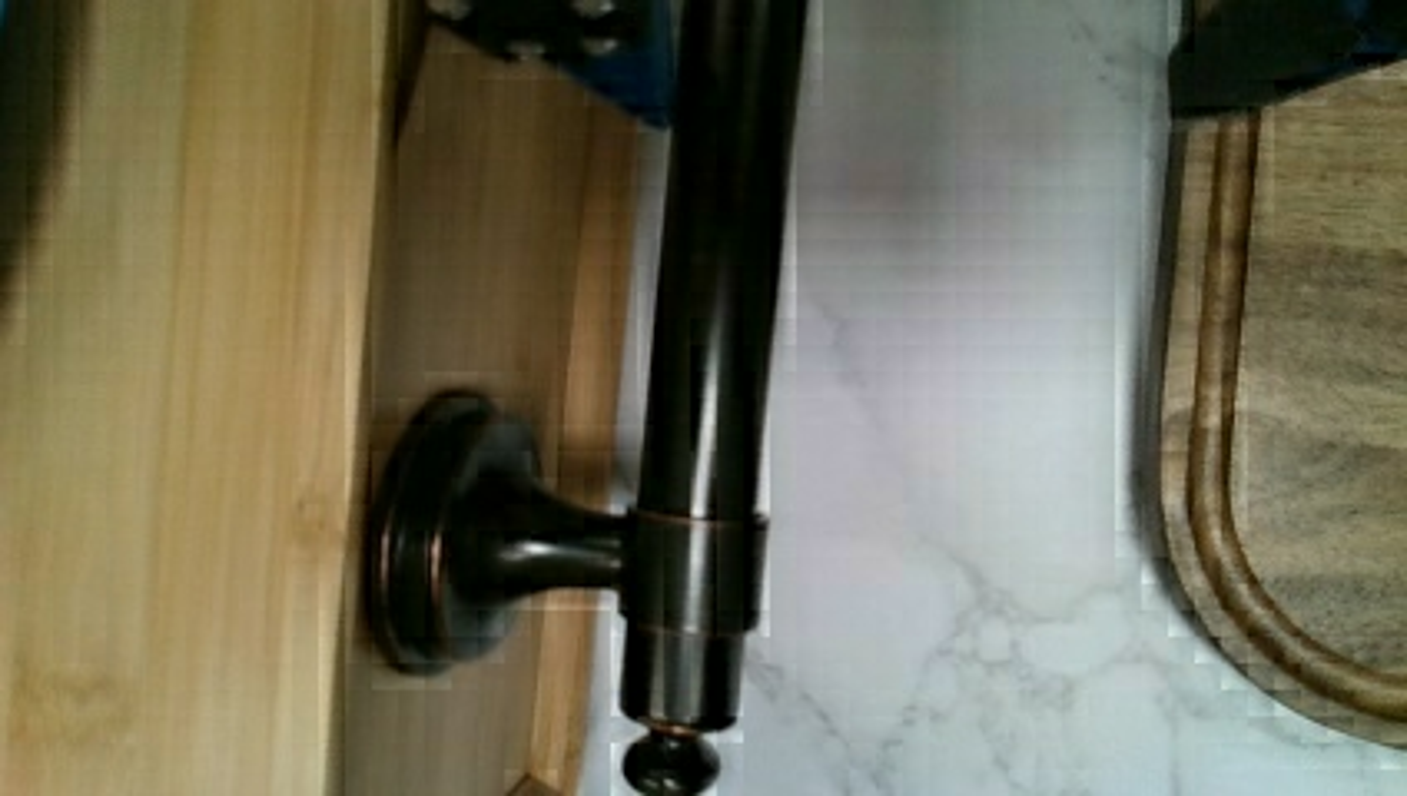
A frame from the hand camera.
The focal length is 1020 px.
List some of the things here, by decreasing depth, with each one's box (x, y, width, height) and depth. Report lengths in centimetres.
1. wooden cutting board: [1161, 66, 246, 680], 22.1 cm
2. dark bronze bar handle: [365, 0, 441, 793], 16.7 cm

